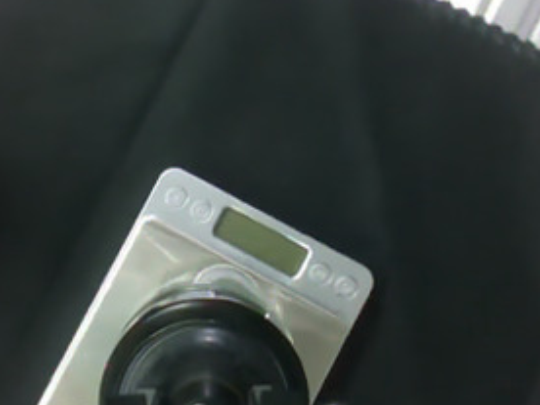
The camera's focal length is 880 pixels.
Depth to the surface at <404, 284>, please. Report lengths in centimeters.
About 40.6 cm
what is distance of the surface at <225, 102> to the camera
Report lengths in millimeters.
About 400 mm
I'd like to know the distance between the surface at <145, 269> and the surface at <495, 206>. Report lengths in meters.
About 0.160 m
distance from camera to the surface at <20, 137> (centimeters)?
About 39.4 cm
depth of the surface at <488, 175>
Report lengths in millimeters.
About 407 mm
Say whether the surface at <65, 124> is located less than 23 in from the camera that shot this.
Yes
